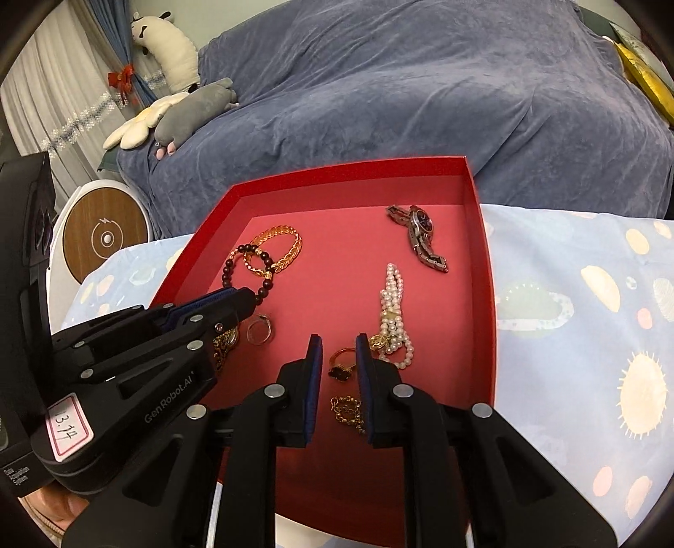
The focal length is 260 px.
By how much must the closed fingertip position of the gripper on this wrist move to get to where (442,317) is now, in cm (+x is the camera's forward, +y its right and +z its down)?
(2.4, 6.6, -0.9)

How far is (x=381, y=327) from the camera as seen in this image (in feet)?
0.502

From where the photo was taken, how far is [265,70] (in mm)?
896

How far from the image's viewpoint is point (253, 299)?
156 millimetres

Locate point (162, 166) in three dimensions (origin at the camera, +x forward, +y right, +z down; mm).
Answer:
(833, -728, -448)

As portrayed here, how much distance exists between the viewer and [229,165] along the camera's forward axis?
73.4cm

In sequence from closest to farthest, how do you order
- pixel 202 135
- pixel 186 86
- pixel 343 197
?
pixel 343 197
pixel 202 135
pixel 186 86

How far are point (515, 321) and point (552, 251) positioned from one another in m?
0.076

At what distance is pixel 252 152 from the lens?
2.256 ft

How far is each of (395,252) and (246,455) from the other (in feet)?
0.569

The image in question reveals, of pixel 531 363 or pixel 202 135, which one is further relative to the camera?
pixel 202 135

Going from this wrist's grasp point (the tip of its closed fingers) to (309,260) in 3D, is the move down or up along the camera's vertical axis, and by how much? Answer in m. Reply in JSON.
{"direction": "up", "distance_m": 0.048}

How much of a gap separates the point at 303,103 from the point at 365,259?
0.648 meters

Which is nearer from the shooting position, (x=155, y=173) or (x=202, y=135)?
(x=202, y=135)

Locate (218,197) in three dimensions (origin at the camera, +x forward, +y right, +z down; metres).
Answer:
(0.830, -0.423, -0.271)

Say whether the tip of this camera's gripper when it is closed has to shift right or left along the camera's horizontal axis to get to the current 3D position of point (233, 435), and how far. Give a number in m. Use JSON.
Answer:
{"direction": "left", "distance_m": 0.029}

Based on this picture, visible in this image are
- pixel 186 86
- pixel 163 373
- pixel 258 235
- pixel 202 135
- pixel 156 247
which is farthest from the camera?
pixel 186 86

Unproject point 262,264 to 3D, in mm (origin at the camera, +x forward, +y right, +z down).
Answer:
(235, -69, -9)

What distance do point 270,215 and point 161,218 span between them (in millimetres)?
1032

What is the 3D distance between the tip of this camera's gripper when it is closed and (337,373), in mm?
32

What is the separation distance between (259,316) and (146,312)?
0.303 feet

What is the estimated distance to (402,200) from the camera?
22.3 cm

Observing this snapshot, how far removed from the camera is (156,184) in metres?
0.864

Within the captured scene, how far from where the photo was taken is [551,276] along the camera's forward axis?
0.139m

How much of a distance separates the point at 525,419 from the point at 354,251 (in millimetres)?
175

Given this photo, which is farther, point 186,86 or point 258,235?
point 186,86

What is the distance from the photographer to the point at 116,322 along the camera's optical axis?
11.0cm
